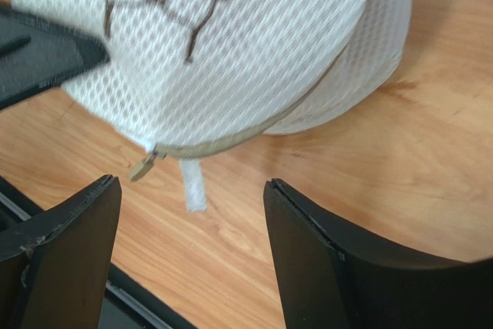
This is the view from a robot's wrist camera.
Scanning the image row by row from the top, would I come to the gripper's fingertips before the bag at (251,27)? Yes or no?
No.
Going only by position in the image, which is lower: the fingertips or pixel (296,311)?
Pixel (296,311).
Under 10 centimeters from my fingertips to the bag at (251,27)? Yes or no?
Yes.
